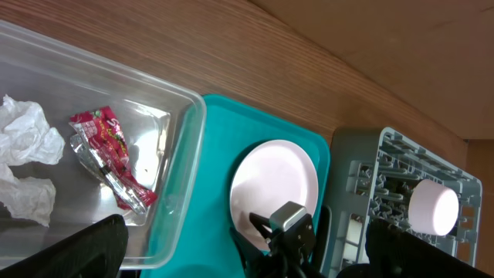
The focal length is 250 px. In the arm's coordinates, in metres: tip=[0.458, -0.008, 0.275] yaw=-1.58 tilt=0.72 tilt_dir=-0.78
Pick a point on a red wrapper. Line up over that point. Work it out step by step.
Red wrapper: pixel (96, 124)
Where the gripper would land: (137, 169)
Offset right in the image ≈ -0.049 m
Offset up in the image ≈ 0.056 m
Image right, in the arm's axes = (cos(yaw), sin(yaw)) = (cos(-1.58), sin(-1.58)) = (-0.009, -1.000)
Image up, in the arm's axes = (-sin(yaw), cos(yaw)) = (1.000, -0.009)
Move = offset right × image right + offset up × image up = -0.049 × (-0.009, -1.000) + 0.056 × (1.000, -0.009) = (0.056, 0.048) m
Goal = tip + move = (0.458, -0.008) + (0.056, 0.048) = (0.514, 0.040) m
Length of the move = √(0.056² + 0.048²) = 0.074 m
Lined up before the move (within 0.02 m)? 0.074 ≥ 0.02, so no
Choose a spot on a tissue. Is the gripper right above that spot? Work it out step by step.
Tissue: pixel (32, 142)
Where the gripper would land: (137, 169)
Offset right in the image ≈ -0.107 m
Offset up in the image ≈ 0.033 m
Image right, in the arm's axes = (cos(yaw), sin(yaw)) = (cos(-1.58), sin(-1.58)) = (-0.009, -1.000)
Image up, in the arm's axes = (-sin(yaw), cos(yaw)) = (1.000, -0.009)
Move = offset right × image right + offset up × image up = -0.107 × (-0.009, -1.000) + 0.033 × (1.000, -0.009) = (0.034, 0.107) m
Goal = tip + move = (0.458, -0.008) + (0.034, 0.107) = (0.492, 0.099) m
Length of the move = √(0.034² + 0.107²) = 0.112 m
Lined up (within 0.02 m)? 0.112 ≥ 0.02, so no
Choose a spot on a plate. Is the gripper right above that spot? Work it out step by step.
Plate: pixel (275, 177)
Where the gripper would land: (137, 169)
Offset right in the image ≈ 0.233 m
Offset up in the image ≈ -0.022 m
Image right, in the arm's axes = (cos(yaw), sin(yaw)) = (cos(-1.58), sin(-1.58)) = (-0.009, -1.000)
Image up, in the arm's axes = (-sin(yaw), cos(yaw)) = (1.000, -0.009)
Move = offset right × image right + offset up × image up = 0.233 × (-0.009, -1.000) + (-0.022) × (1.000, -0.009) = (-0.024, -0.233) m
Goal = tip + move = (0.458, -0.008) + (-0.024, -0.233) = (0.434, -0.241) m
Length of the move = √((-0.024)² + (-0.233)²) = 0.234 m
Lined up (within 0.02 m)? 0.234 ≥ 0.02, so no
